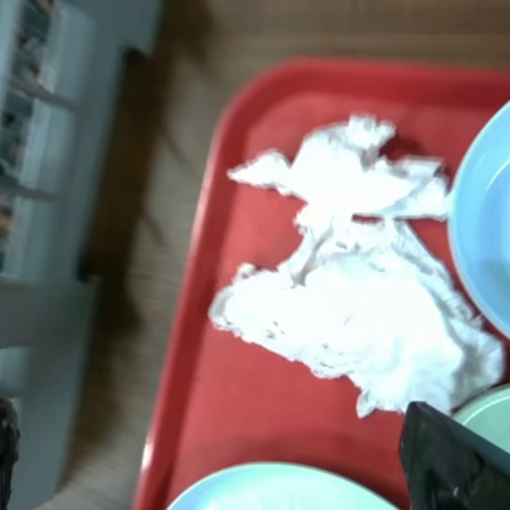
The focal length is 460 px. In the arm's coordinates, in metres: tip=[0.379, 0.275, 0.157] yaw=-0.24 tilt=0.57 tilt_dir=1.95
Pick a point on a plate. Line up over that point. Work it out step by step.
Plate: pixel (261, 486)
Going straight down, the gripper lands at: (312, 330)
Gap right in the image: about -0.030 m
Gap up in the image: about -0.090 m
Image right, in the arm's axes = (cos(yaw), sin(yaw)) = (cos(-0.24), sin(-0.24)) = (0.971, -0.238)
Image up, in the arm's axes = (-sin(yaw), cos(yaw)) = (0.238, 0.971)
Move = gap right * image right + gap up * image up = -0.030 * (0.971, -0.238) + (-0.090) * (0.238, 0.971) = (-0.051, -0.080) m
Goal = tip + move = (0.379, 0.275) + (-0.051, -0.080) = (0.328, 0.195) m
Length of the move = sqrt((-0.051)^2 + (-0.080)^2) = 0.095 m
Lined up before the move (within 0.02 m)? 0.095 >= 0.02, so no
